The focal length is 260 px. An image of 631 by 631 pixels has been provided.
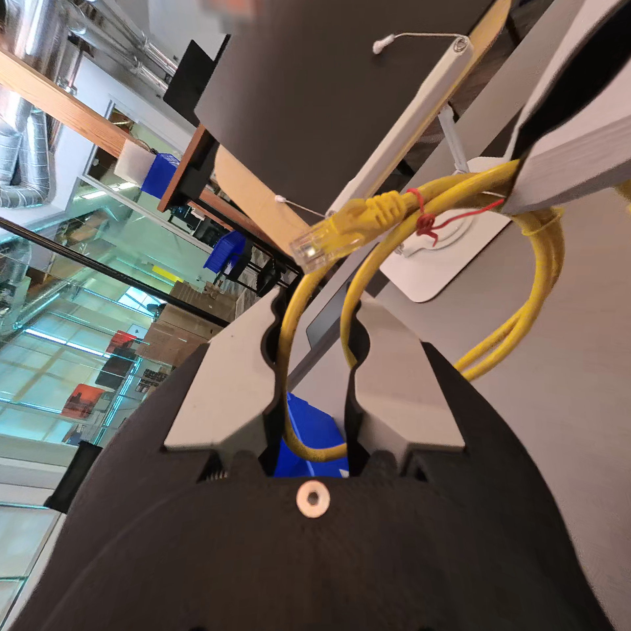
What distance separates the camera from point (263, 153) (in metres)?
0.36

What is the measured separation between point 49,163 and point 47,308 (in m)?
3.48

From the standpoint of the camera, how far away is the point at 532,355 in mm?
246

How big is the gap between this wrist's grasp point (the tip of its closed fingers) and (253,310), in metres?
0.05

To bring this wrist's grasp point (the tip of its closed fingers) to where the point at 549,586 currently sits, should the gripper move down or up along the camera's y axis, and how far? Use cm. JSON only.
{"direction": "down", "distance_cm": 5.8}

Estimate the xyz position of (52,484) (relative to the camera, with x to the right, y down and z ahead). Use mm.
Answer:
(-3660, 2355, 3688)

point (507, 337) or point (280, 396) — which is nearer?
point (280, 396)

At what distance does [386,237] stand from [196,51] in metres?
1.88

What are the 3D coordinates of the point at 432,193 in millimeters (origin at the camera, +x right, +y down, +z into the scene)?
(38, -40, 87)

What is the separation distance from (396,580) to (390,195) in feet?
0.30

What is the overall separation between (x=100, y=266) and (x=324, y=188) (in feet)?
5.50

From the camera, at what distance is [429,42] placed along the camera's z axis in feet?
0.88

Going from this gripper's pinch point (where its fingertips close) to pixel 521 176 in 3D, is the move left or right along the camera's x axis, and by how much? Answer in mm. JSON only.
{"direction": "right", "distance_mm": 63}

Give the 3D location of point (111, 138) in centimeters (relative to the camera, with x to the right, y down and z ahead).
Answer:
(-157.3, -136.8, 204.3)

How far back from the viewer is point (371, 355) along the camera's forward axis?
87mm

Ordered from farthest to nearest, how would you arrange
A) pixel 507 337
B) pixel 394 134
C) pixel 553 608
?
pixel 394 134
pixel 507 337
pixel 553 608

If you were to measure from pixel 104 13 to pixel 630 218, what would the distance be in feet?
12.82

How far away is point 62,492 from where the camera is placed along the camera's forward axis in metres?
1.18

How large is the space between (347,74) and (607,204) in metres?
0.30

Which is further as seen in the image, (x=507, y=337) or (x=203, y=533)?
(x=507, y=337)

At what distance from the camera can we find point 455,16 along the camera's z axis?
0.26m

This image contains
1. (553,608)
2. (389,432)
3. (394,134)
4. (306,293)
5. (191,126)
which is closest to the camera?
(553,608)

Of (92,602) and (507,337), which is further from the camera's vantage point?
(507,337)

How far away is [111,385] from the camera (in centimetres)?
473.6

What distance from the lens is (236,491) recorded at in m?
0.05

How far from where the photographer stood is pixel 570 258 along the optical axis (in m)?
0.26

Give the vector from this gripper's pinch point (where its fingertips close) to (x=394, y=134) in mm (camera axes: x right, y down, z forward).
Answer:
(82, -171, 121)
